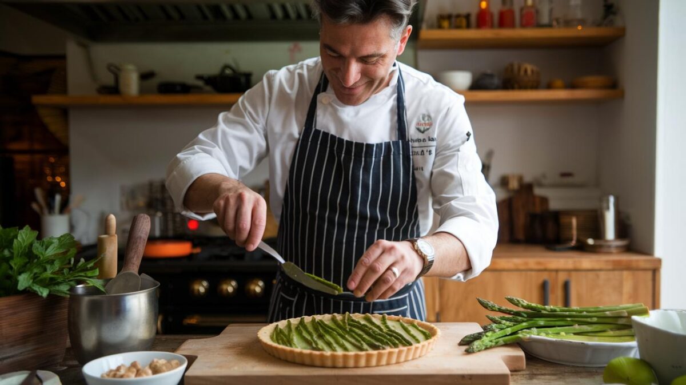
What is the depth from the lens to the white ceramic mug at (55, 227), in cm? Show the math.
Edges: (40, 225), (70, 225)
Physical span parallel to the image plane: about 16.7 cm
Span in pixels = 70 - 40 = 30 px
Focal length: about 620 px
Depth = focal length * physical span / span in pixels = 620 * 16.7 / 30 = 345.1 cm
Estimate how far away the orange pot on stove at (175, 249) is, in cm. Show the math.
Edges: (144, 249), (200, 249)
Physical span parallel to the image plane: about 27.1 cm
Span in pixels = 200 - 144 = 56 px
Depth = focal length * physical span / span in pixels = 620 * 27.1 / 56 = 300.0 cm
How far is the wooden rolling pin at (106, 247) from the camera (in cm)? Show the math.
Edges: (108, 214), (108, 279)
Physical span parallel to the image plane: about 15.0 cm
Span in pixels = 279 - 214 = 65 px
Depth = focal length * physical span / span in pixels = 620 * 15.0 / 65 = 143.1 cm
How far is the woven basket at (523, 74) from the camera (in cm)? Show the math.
Edges: (502, 75), (540, 75)
Physical span parallel to the image plane: about 20.7 cm
Span in pixels = 540 - 502 = 38 px
Depth = focal length * physical span / span in pixels = 620 * 20.7 / 38 = 337.7 cm
